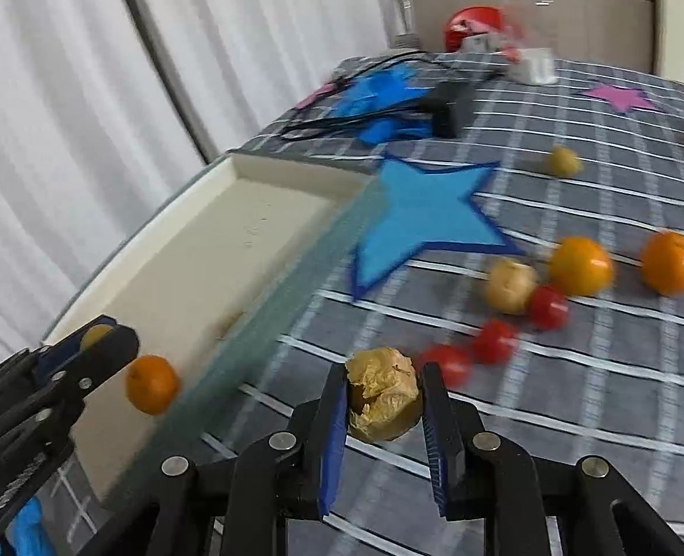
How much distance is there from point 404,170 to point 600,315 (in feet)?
0.65

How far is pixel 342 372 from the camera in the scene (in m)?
0.10

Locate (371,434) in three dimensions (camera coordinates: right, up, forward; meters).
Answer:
(0.008, -0.047, 0.100)

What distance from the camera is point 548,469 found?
0.06m

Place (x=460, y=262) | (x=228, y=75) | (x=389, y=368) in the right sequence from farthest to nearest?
(x=228, y=75) → (x=460, y=262) → (x=389, y=368)

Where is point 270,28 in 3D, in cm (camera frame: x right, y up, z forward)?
(-20.6, 64.0, 74.7)

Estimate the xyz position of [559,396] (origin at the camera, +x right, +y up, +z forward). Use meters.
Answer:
(0.100, -0.056, 0.137)

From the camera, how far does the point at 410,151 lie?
0.31 metres

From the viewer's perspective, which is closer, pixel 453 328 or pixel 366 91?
pixel 453 328

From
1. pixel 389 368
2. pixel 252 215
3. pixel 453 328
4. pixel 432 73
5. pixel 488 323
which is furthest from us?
pixel 432 73

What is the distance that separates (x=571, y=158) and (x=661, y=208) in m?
0.08

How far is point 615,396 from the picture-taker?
0.409ft

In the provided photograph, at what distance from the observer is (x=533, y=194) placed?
23.0cm

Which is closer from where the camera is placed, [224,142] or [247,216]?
[247,216]

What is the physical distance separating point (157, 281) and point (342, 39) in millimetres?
1269

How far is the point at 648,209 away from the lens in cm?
18.4

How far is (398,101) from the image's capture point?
1.147 feet

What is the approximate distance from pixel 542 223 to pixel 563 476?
0.627 ft

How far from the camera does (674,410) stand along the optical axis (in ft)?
0.34

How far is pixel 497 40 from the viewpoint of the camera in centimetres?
92.6

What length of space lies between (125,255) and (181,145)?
46.0cm

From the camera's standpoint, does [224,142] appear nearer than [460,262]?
No

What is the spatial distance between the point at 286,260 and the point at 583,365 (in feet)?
0.66
